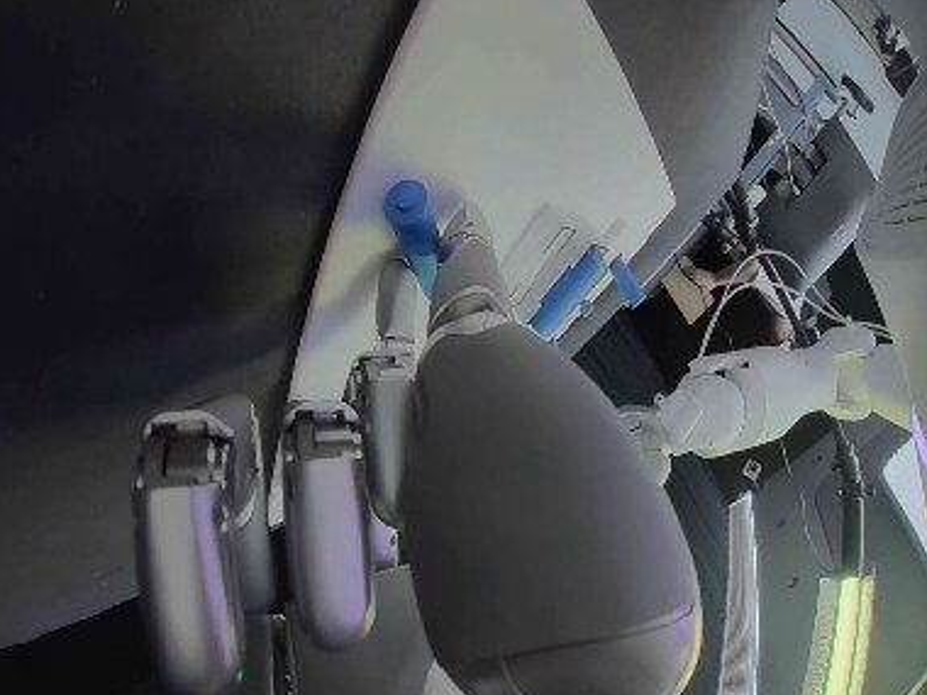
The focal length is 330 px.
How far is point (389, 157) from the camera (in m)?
0.091
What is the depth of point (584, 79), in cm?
10.7
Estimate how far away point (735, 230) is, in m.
0.631
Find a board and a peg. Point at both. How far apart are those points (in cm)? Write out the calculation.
Board: at (535, 54), depth ~ 8.9 cm
Peg: at (411, 225), depth ~ 10.4 cm
Offset across the image ~ 6.2 cm
Depth offset = 10.4 - 8.9 = 1.5 cm
Straight-line distance = sqrt(offset across the image**2 + depth offset**2) = sqrt(6.2**2 + 1.5**2) = 6.4 cm
